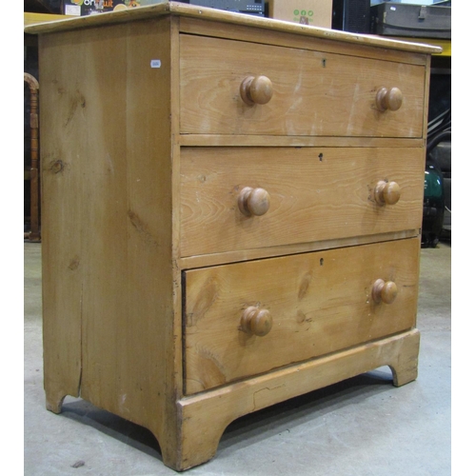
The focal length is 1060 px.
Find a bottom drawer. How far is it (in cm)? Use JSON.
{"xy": [294, 308], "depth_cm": 248.0}
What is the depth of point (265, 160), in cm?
236.0
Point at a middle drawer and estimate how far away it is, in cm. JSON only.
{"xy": [294, 195], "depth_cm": 243.8}
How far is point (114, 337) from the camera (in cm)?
237.1
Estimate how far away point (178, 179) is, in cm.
219.3
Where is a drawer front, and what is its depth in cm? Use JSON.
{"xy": [294, 91], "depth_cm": 241.2}
